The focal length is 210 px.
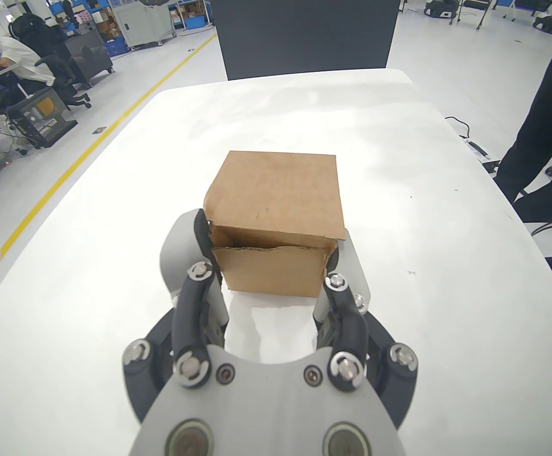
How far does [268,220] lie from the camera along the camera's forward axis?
11.0cm

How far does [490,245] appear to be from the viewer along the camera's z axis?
0.177 metres

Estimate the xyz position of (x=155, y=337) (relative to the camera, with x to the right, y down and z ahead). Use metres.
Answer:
(-0.044, 0.041, 0.077)

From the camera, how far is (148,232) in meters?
0.243

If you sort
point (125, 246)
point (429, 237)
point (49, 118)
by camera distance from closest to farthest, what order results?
1. point (429, 237)
2. point (125, 246)
3. point (49, 118)

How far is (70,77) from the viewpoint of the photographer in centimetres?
244.3

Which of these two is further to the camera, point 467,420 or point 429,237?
point 429,237

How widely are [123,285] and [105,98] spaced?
147.68 inches

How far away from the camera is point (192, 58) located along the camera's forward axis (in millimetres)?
3316

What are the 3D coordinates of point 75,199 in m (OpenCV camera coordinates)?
(-0.297, -0.048, 0.300)

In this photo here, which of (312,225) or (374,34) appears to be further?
(374,34)

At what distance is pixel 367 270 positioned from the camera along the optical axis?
0.181 m

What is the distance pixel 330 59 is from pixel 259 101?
0.743 m

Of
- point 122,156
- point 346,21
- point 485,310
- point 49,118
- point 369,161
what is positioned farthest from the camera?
point 49,118

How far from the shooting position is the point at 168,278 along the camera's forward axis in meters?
0.089

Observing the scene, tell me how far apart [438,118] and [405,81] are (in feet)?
0.500

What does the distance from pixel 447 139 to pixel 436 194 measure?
12.2cm

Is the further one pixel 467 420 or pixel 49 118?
pixel 49 118

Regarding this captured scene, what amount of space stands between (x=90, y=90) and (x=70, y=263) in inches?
177.63

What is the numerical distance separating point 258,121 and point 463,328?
38.5 cm

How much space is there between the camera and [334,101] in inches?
14.79

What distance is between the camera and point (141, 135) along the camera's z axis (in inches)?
15.43

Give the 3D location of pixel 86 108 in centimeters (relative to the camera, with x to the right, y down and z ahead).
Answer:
(-244.8, -163.5, 255.6)
